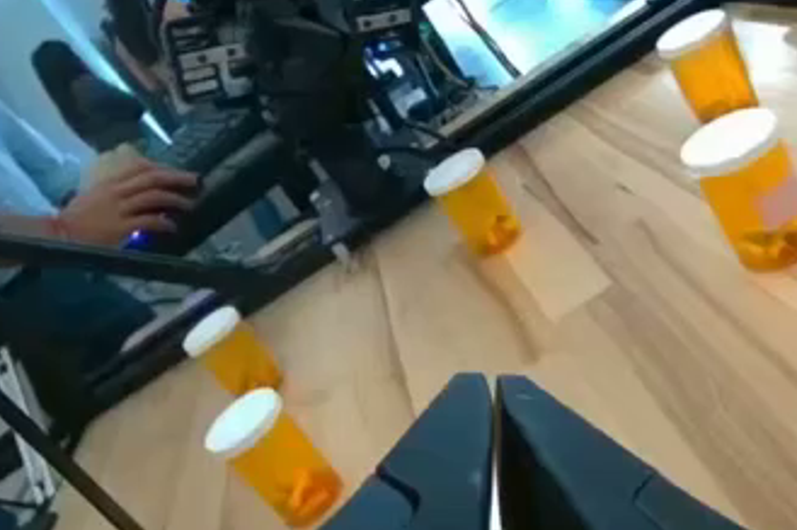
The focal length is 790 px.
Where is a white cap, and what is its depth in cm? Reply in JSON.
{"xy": [248, 419], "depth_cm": 40.7}
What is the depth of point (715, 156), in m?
0.354
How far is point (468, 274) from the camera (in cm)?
55.8
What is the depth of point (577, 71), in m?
0.734
